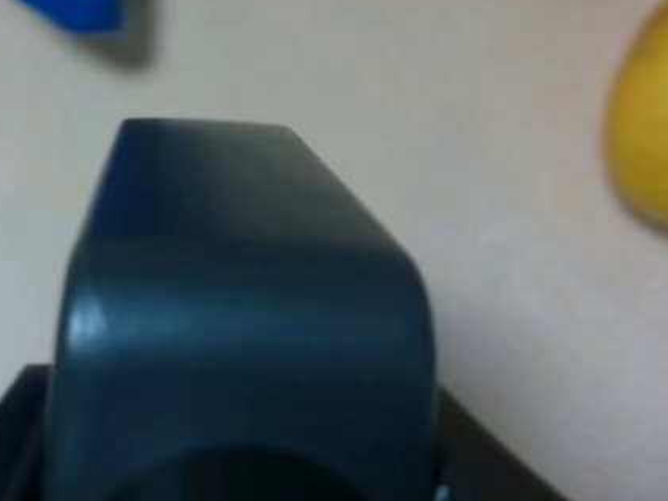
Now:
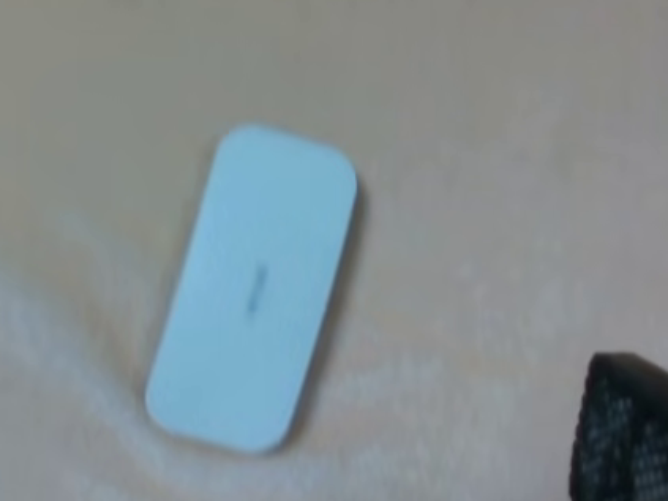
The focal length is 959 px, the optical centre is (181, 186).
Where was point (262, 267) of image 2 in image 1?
out of view
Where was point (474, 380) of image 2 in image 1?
out of view
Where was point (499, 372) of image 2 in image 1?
out of view
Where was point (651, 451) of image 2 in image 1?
on the gripper
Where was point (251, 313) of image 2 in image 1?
out of view
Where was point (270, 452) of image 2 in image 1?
out of view
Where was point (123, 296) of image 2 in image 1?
out of view
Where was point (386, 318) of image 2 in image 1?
out of view
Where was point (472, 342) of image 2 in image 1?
out of view
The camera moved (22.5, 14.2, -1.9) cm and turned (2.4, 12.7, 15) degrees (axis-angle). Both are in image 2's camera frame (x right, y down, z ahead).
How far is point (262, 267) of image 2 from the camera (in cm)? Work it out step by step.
Match in image 1: out of view, so can't triangulate
Estimated depth ≈ 39.0 cm
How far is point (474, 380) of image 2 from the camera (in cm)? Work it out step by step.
Match in image 1: out of view, so can't triangulate
Estimated depth ≈ 43.0 cm
